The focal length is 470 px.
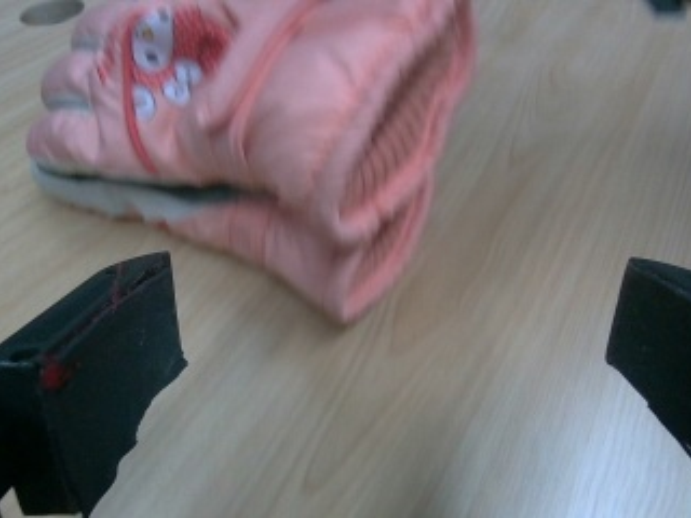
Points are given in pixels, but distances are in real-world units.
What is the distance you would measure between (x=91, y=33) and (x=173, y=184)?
64mm

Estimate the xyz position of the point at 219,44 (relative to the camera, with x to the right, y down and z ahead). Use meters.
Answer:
(-0.045, -0.076, 0.165)

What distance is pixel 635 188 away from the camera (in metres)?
0.230

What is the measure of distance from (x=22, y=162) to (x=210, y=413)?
197 millimetres

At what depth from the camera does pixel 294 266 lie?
0.174 meters

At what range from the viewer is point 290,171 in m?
0.136

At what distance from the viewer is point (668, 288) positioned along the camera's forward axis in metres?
0.076

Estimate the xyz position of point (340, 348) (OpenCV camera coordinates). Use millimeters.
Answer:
(-2, 35, 183)

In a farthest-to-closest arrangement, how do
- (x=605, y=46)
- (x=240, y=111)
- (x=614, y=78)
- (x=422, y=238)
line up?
1. (x=605, y=46)
2. (x=614, y=78)
3. (x=422, y=238)
4. (x=240, y=111)

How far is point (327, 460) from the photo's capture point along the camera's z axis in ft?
0.516

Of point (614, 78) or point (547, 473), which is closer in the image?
point (547, 473)

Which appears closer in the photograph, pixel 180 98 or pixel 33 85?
pixel 180 98

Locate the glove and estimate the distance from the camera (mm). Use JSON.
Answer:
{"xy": [303, 119], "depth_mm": 132}

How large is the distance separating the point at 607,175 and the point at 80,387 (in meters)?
0.249

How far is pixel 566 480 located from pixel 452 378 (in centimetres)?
4.8

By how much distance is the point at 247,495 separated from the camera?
15.1 centimetres

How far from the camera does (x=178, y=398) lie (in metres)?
0.173

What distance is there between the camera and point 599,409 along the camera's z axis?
0.536ft
